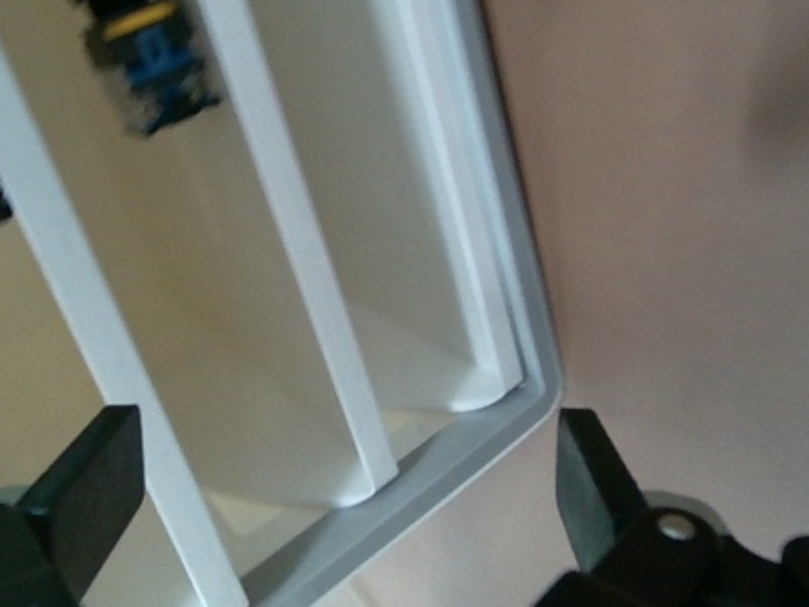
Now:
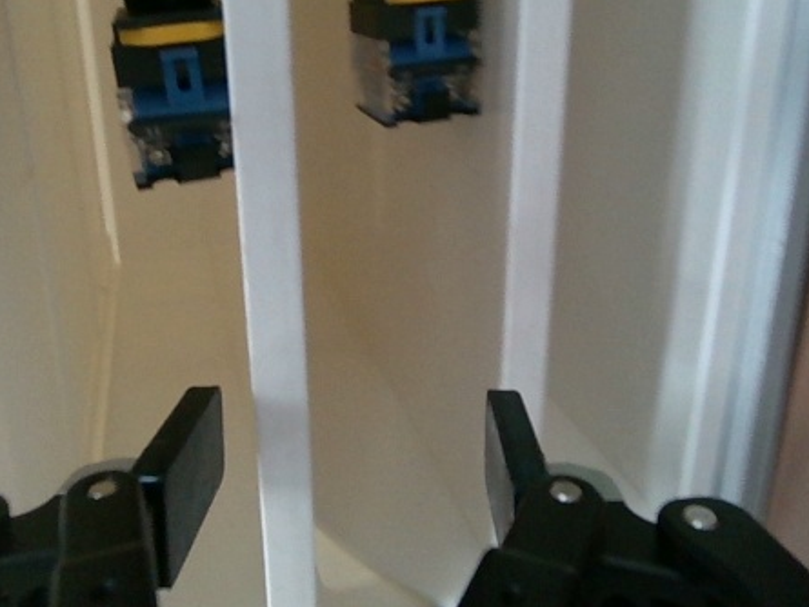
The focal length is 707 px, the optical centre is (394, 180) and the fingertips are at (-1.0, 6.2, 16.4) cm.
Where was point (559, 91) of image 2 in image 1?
[262, 64]
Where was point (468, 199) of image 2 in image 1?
[237, 172]
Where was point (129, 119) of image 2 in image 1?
out of view
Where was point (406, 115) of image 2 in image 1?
[161, 120]
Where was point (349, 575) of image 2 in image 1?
[257, 517]
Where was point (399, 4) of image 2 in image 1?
[117, 36]
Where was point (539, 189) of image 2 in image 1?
[274, 143]
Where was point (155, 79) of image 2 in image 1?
out of view
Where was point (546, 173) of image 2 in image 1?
[275, 129]
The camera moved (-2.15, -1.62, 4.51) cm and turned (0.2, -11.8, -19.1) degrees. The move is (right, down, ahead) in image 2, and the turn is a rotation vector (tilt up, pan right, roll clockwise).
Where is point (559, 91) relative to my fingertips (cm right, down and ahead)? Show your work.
In image 1: (262, 64)
Lens distortion: small
Without the rotation = (262, 64) rotated by (-0.2, 11.8, 19.1) degrees = (451, 55)
Parallax in x = 451 − 559 = -108 px
Pixels from centre = 451 − 394 = 57 px
Depth = (focal length × move right − pixels from centre × move ahead) / parallax = (707 × (-2.15) − 57 × 4.51) / (-108) = (-1520.05 − 257.07) / (-108) = -1777.12 / (-108) = 16.5 cm
Right of the camera = (x − centre x) × depth / focal length = (559 − 394) × 16.5 / 707 = 3.9 cm
Down from the camera = (y − centre y) × depth / focal length = (91 − 180) × 16.5 / 707 = -2.1 cm
Offset = (right, down, depth) − fingertips = (3.9, -2.1, 16.5) − (-1.0, 6.2, 16.4) = (4.9, -8.3, 0.1) cm
Between the fingers? no
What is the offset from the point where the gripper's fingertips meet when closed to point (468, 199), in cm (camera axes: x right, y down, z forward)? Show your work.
In image 1: (237, 172)
Lens distortion: small
Without the rotation = (237, 172) rotated by (-0.2, 11.8, 19.1) degrees = (393, 149)
Parallax in x = 393 − 468 = -75 px
Pixels from centre = 393 − 394 = -1 px
Depth = (focal length × move right − pixels from centre × move ahead) / parallax = (707 × (-2.15) − (-1) × 4.51) / (-75) = (-1520.05 − (-4.51)) / (-75) = -1515.54 / (-75) = 20.2 cm
Right of the camera = (x − centre x) × depth / focal length = (468 − 394) × 20.2 / 707 = 2.1 cm
Down from the camera = (y − centre y) × depth / focal length = (199 − 180) × 20.2 / 707 = 0.5 cm
Offset = (right, down, depth) − fingertips = (2.1, 0.5, 20.2) − (-1.0, 6.2, 16.4) = (3.1, -5.7, 3.8) cm
Between the fingers? no
